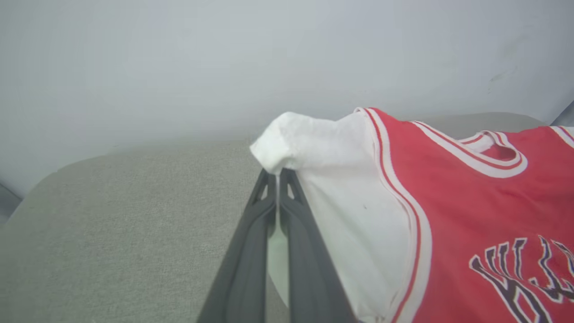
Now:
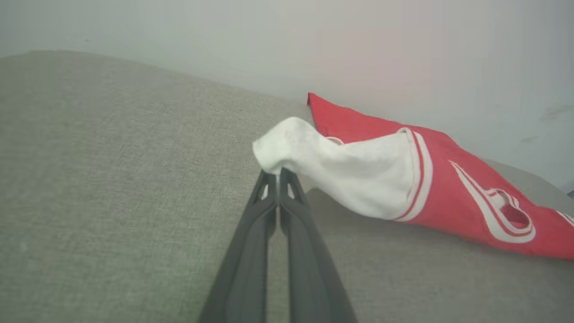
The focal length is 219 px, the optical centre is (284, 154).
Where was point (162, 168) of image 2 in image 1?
[158, 243]
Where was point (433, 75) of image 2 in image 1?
[373, 62]
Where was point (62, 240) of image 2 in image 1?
[112, 311]
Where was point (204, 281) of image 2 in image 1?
[197, 312]
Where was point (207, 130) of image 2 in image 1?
[184, 201]
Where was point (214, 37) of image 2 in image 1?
[177, 105]
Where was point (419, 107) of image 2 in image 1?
[374, 92]
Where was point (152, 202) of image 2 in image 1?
[157, 270]
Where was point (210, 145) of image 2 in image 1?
[187, 213]
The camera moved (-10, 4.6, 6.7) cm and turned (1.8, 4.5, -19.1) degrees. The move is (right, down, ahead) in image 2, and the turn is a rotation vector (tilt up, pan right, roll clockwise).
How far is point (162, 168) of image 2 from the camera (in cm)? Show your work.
Match in image 1: (158, 243)
Lens distortion: small
With the camera's turn undone = (158, 243) rotated by (-1.8, -4.5, 19.1) degrees = (107, 204)
Shift in x = 107 - 162 = -55 px
Pixels from centre = 107 - 284 = -177 px
Depth = (focal length * move right - pixels from centre * move ahead) / shift = (219 * (-10) - (-177) * 6.7) / (-55) = (-2190 - (-1185.9)) / (-55) = -1004.1 / (-55) = 18.3 cm
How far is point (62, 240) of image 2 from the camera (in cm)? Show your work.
Match in image 1: (112, 311)
Lens distortion: too large to triangulate
Estimated depth ~ 12.2 cm
